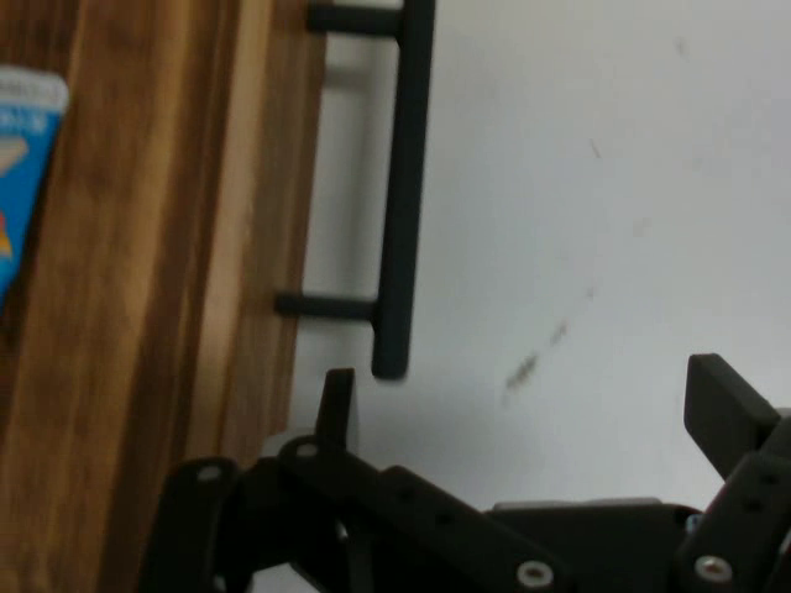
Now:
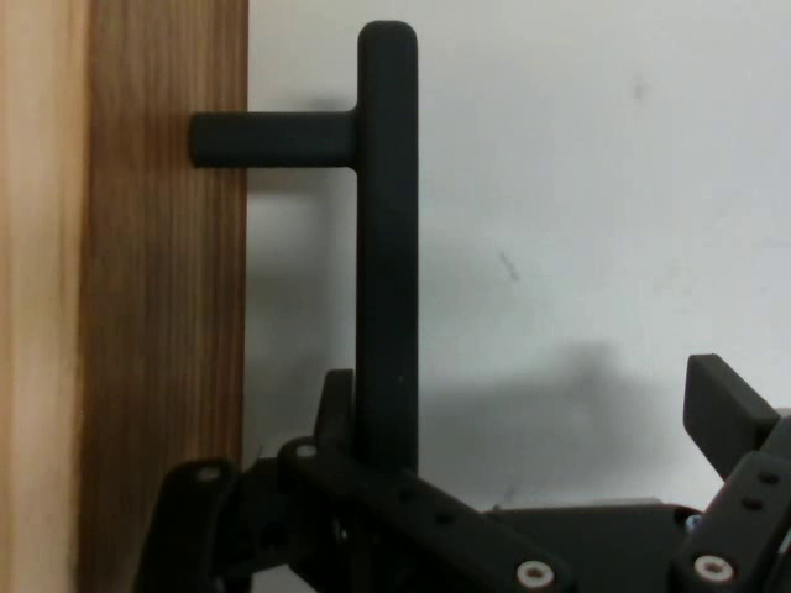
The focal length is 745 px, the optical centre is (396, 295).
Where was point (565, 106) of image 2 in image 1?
[637, 56]
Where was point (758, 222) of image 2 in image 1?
[757, 135]
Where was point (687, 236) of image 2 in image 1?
[712, 140]
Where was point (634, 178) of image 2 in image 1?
[679, 102]
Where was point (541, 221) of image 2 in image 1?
[618, 124]
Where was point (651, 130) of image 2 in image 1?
[691, 74]
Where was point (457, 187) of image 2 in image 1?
[565, 99]
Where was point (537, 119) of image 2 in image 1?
[618, 62]
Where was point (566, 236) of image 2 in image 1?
[634, 134]
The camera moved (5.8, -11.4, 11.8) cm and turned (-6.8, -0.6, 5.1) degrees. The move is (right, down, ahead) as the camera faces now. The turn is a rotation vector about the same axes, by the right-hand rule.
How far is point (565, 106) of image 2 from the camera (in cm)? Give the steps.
In image 1: (637, 56)
Lens distortion: small
Corrected for the turn = (637, 56) rotated by (6.8, 0.6, -5.1) degrees = (630, -69)
Shift in y = -69 - 106 = -175 px
Pixels from centre = -69 - 295 = -364 px
Depth = (focal length · move down - pixels from centre · move ahead) / shift = (745 · (-11.4) - (-364) · 11.8) / (-175) = (-8493 - (-4295.2)) / (-175) = -4197.8 / (-175) = 24.0 cm
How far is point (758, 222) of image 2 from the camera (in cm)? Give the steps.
In image 1: (757, 135)
Lens distortion: small
Corrected for the turn = (757, 135) rotated by (6.8, 0.6, -5.1) degrees = (760, 5)
Shift in y = 5 - 222 = -217 px
Pixels from centre = 5 - 295 = -290 px
Depth = (focal length · move down - pixels from centre · move ahead) / shift = (745 · (-11.4) - (-290) · 11.8) / (-217) = (-8493 - (-3422)) / (-217) = -5071 / (-217) = 23.4 cm
